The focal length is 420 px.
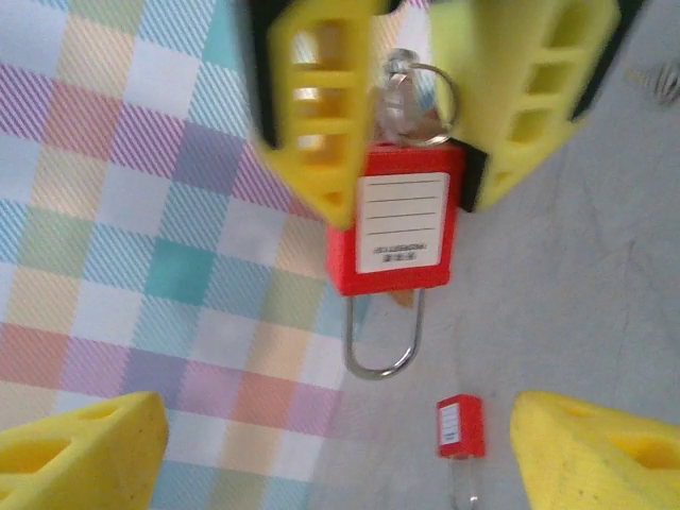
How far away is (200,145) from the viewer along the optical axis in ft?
1.989

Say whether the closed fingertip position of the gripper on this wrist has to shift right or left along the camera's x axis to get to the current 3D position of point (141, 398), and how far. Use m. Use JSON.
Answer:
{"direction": "left", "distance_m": 0.040}

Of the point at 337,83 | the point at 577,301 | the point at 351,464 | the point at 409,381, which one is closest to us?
the point at 337,83

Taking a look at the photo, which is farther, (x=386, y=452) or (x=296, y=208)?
(x=296, y=208)

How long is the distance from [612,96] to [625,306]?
0.151 m

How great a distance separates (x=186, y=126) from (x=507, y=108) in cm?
58.2

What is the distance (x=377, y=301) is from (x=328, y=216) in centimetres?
54.2

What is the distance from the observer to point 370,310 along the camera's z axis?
0.662 meters

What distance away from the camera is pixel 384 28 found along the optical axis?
0.620 m

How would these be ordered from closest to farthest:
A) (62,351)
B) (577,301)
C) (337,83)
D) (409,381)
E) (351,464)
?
(337,83), (577,301), (409,381), (351,464), (62,351)

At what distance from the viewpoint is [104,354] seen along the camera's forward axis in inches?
24.78

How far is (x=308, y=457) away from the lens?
2.329 ft

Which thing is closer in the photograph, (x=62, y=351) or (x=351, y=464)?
(x=351, y=464)

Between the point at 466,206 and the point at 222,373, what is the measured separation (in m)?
0.617

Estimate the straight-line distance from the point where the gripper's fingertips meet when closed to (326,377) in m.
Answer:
0.622

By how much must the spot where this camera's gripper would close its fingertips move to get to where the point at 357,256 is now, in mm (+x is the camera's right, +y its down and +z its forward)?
(6, -35, 34)

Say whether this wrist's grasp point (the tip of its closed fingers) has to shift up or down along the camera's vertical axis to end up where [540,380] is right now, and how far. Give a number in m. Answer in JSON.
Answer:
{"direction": "down", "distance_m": 0.050}

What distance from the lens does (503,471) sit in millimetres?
297

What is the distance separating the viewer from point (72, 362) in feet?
2.047

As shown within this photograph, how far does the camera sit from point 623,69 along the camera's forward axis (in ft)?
0.933

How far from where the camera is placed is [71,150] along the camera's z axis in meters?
0.580

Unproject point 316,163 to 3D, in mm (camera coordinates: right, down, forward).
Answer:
(-4, -23, 101)

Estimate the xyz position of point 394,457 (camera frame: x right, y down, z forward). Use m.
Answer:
(0.067, 0.222, 0.459)

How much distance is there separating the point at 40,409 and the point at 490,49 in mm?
769

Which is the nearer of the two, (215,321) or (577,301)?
(577,301)

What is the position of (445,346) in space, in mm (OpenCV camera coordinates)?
(111, 90, 416)

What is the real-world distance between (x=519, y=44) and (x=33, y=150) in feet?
2.203
